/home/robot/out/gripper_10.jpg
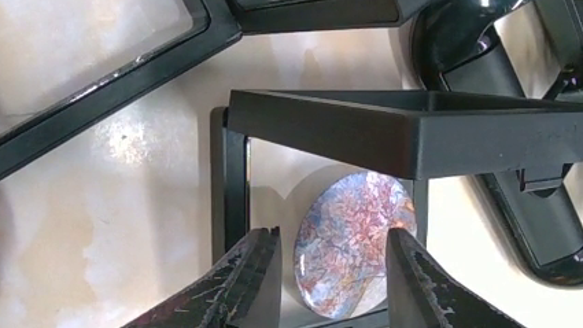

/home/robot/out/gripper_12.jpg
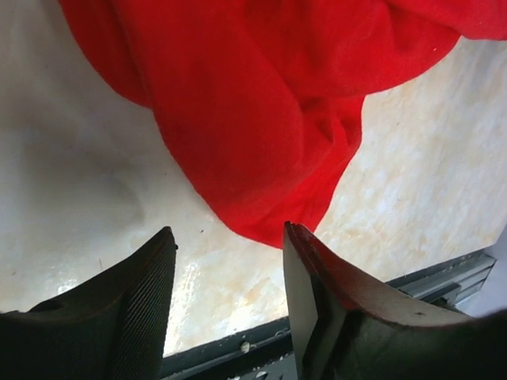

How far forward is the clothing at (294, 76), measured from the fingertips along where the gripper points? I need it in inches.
1.2 in
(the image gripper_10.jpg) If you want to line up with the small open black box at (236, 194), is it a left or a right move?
left
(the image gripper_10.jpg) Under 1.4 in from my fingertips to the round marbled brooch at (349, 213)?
yep
